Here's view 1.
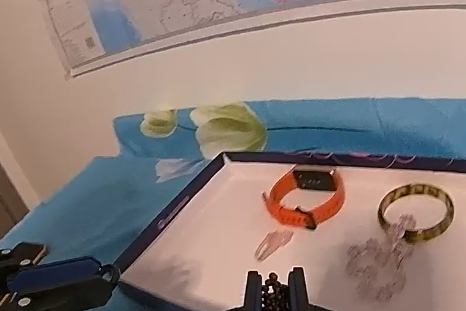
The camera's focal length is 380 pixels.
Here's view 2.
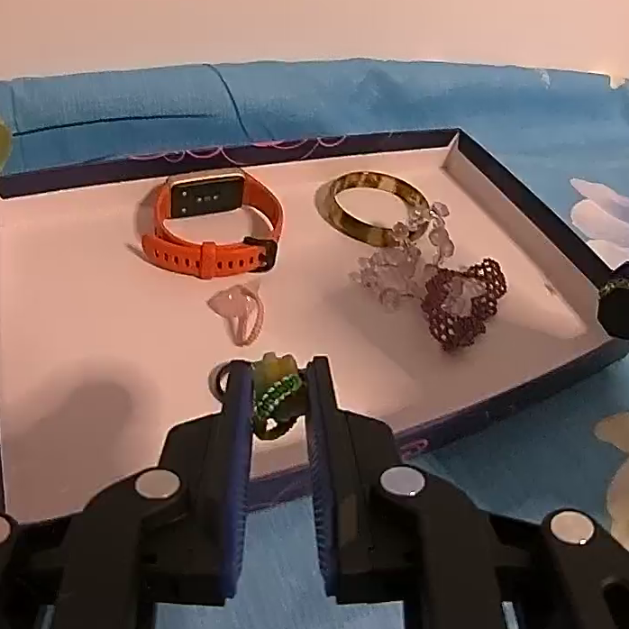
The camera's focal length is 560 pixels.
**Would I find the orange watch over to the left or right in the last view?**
left

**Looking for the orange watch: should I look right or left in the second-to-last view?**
right

